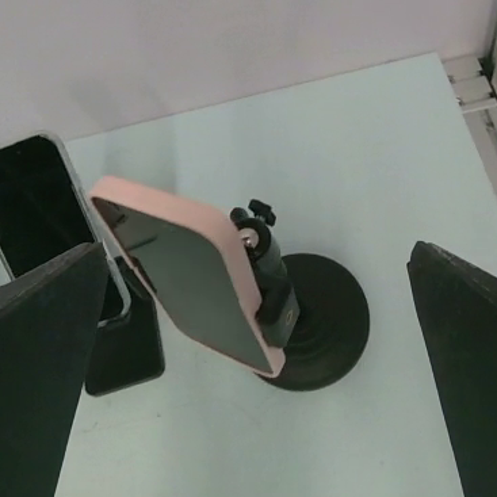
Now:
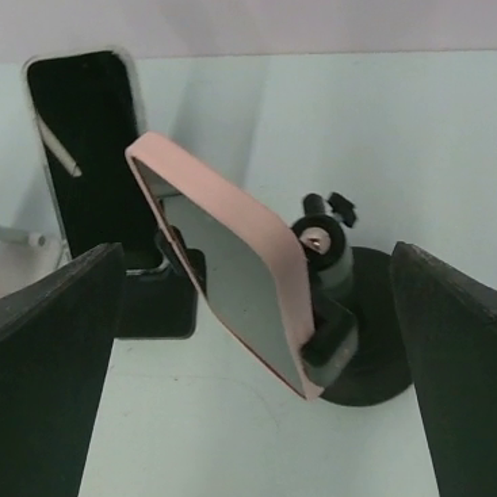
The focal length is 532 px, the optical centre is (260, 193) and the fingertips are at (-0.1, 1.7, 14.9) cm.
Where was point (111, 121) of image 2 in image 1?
[52, 194]
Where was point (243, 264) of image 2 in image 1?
[195, 254]
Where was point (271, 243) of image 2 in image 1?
[215, 228]
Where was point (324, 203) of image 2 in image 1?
[247, 211]
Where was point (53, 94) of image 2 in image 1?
out of view
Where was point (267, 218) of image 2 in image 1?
[209, 213]
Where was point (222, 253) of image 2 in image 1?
[180, 253]
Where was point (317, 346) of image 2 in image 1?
[267, 309]
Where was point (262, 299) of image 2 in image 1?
[215, 286]
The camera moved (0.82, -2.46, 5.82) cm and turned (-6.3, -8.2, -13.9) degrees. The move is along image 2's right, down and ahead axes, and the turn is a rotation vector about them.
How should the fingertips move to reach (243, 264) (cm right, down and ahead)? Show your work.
Same point in image 1: (195, 254)
Lens distortion: small
With the camera's turn undone = (195, 254) rotated by (6.3, 8.2, 13.9) degrees = (265, 187)
Shift in y = 187 - 264 = -77 px
Pixels from centre = 187 - 193 = -6 px
Depth = (focal length * move down - pixels from centre * move ahead) / shift = (532 * (-2.46) - (-6) * 5.82) / (-77) = (-1308.72 - (-34.92)) / (-77) = -1273.8 / (-77) = 16.5 cm
Right of the camera = (x - centre x) * depth / focal length = (243 - 260) * 16.5 / 532 = -0.5 cm
Down from the camera = (y - centre y) * depth / focal length = (264 - 193) * 16.5 / 532 = 2.2 cm
Offset = (right, down, depth) - fingertips = (-0.5, 2.2, 16.5) - (-0.1, 1.7, 14.9) = (-0.4, 0.5, 1.6) cm
Between the fingers? maybe
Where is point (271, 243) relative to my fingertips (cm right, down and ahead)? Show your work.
Same point in image 1: (215, 228)
Lens distortion: small
With the camera's turn undone = (215, 228) rotated by (6.3, 8.2, 13.9) degrees = (291, 167)
Shift in y = 167 - 243 = -76 px
Pixels from centre = 167 - 193 = -26 px
Depth = (focal length * move down - pixels from centre * move ahead) / shift = (532 * (-2.46) - (-26) * 5.82) / (-76) = (-1308.72 - (-151.32)) / (-76) = -1157.4 / (-76) = 15.2 cm
Right of the camera = (x - centre x) * depth / focal length = (271 - 260) * 15.2 / 532 = 0.3 cm
Down from the camera = (y - centre y) * depth / focal length = (243 - 193) * 15.2 / 532 = 1.4 cm
Offset = (right, down, depth) - fingertips = (0.3, 1.4, 15.2) - (-0.1, 1.7, 14.9) = (0.4, -0.3, 0.3) cm
Between the fingers? yes
